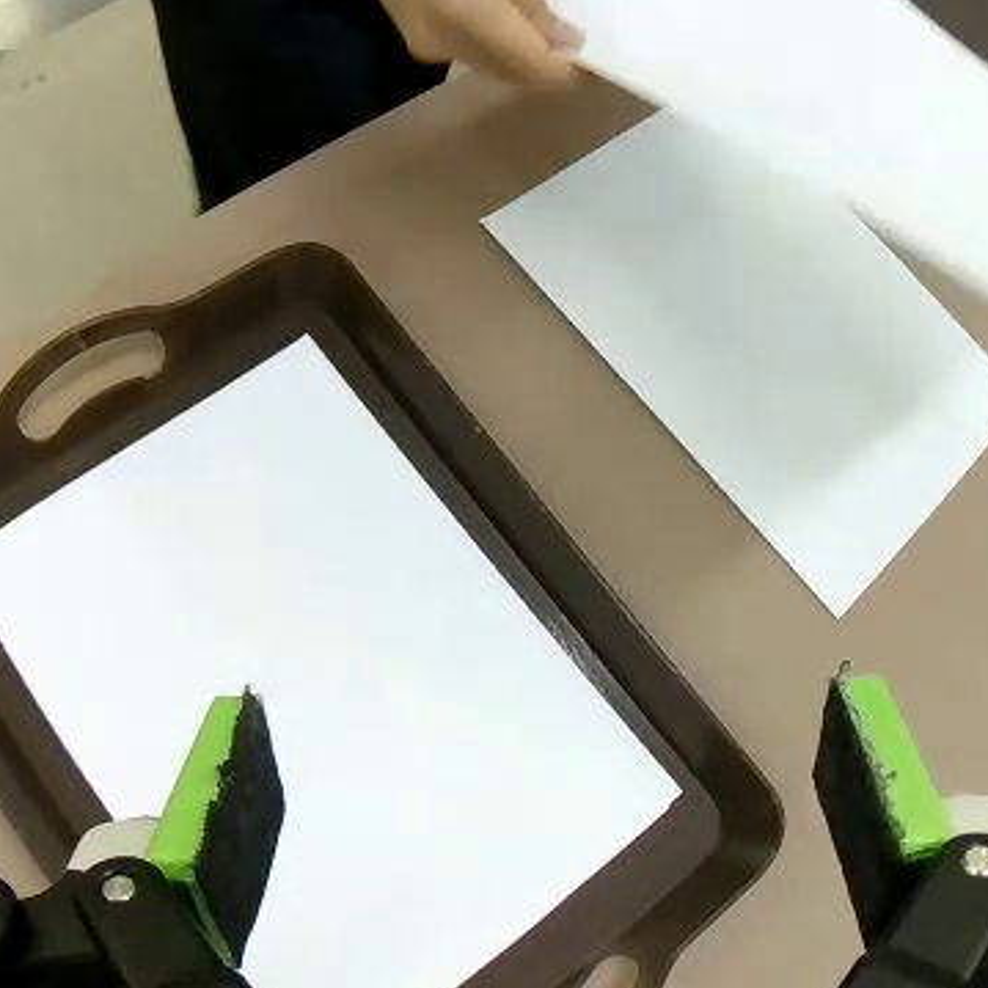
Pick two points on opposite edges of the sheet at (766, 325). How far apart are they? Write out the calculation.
Physical size ≈ 29.3 cm
Opposite edges: (605, 146), (931, 508)
Size in the image = √((931 - 605)² + (508 - 146)²) = 487 px
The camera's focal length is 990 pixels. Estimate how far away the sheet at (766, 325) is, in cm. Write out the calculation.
Distance from the camera = focal length · physical size / size in the image = 990 · 29.3 / 487 = 59.6 cm
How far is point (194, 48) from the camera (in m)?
0.751
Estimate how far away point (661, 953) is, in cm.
40.3
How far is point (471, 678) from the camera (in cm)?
45.4
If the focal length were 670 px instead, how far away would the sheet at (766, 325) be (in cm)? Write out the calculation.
Distance from the camera = focal length · physical size / size in the image = 670 · 29.3 / 487 = 40.3 cm
